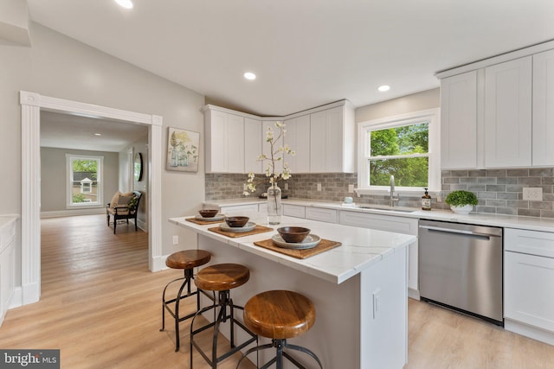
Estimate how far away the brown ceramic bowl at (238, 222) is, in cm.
167.4
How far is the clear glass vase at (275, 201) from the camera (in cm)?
186.2
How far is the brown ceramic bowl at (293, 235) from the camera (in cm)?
127.2
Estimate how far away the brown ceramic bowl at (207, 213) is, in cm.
213.5
